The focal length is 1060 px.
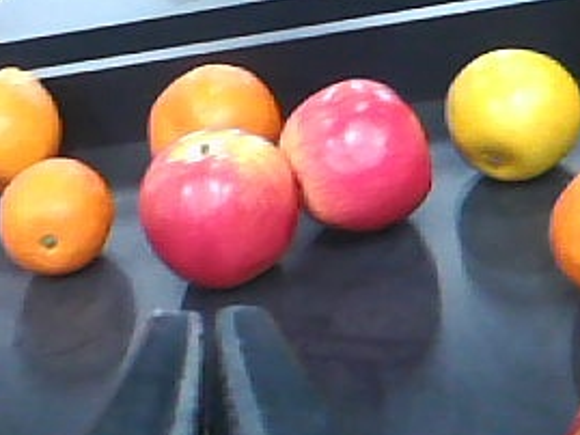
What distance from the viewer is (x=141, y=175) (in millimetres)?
822

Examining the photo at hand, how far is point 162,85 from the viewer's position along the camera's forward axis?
852mm

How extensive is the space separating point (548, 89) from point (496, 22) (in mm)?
160

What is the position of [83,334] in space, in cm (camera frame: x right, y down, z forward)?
(-12.5, 7.1, 64.1)

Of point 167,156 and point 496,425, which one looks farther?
point 167,156

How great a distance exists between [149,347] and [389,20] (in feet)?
2.438

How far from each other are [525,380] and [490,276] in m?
0.093

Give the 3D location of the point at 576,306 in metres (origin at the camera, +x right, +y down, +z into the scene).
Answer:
(0.150, 0.046, 0.586)

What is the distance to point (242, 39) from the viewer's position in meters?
0.848

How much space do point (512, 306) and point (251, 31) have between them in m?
0.432

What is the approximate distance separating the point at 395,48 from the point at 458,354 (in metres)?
0.330

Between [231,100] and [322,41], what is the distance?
0.132m

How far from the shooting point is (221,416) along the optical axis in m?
0.103

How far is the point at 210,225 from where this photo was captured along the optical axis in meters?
0.609

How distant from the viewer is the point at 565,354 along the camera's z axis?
1.812 ft

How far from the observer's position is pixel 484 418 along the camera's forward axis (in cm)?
52.1

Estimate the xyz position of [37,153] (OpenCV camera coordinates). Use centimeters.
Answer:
(-19.3, -4.8, 80.2)

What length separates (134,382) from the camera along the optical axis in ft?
0.322

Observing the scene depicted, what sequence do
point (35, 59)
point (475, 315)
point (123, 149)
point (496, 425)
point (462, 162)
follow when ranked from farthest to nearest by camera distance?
point (35, 59) > point (123, 149) > point (462, 162) > point (475, 315) > point (496, 425)

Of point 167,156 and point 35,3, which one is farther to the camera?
point 35,3

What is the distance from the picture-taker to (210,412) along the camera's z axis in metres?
0.108

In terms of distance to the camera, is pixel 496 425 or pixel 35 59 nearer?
pixel 496 425

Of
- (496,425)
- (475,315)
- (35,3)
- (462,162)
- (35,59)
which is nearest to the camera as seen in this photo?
(496,425)
